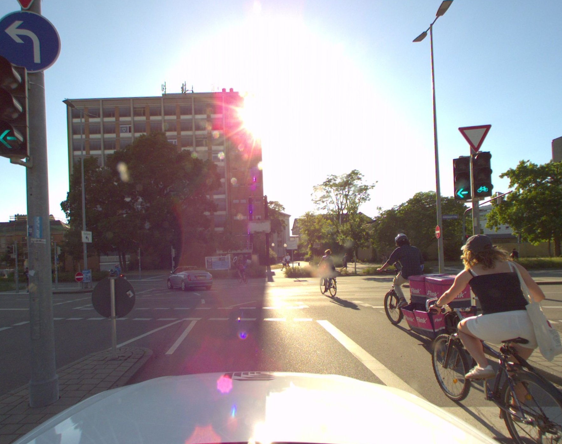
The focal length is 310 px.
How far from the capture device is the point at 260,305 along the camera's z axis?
30.6ft

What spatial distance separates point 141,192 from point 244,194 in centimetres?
2813

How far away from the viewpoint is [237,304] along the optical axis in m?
9.89

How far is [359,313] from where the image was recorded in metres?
7.78

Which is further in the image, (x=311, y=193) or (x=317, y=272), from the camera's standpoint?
(x=311, y=193)

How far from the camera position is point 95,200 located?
124 ft

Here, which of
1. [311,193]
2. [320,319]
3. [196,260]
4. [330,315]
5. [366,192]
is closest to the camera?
[320,319]

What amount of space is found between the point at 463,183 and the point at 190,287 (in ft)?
42.8

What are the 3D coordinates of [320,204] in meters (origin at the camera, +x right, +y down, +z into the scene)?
(7.30, -3.14, 63.15)

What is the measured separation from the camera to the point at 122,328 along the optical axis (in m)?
6.42

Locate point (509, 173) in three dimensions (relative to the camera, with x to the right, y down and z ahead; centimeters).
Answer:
(2862, -574, 4410)

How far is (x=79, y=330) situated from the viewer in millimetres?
6215

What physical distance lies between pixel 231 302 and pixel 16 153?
27.1 ft

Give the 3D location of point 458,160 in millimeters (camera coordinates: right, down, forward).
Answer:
(3340, -1111, 6532)

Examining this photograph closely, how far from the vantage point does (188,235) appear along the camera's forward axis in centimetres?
4066

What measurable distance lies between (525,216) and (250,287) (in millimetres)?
38390

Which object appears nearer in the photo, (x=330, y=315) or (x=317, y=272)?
(x=330, y=315)

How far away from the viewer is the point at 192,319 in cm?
726

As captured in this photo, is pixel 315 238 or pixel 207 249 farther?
pixel 315 238

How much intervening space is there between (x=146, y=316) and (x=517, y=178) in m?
44.7

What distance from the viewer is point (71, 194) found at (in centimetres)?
3696

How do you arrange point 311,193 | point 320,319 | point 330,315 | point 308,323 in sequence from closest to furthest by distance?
point 308,323
point 320,319
point 330,315
point 311,193

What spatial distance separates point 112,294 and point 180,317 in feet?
12.8
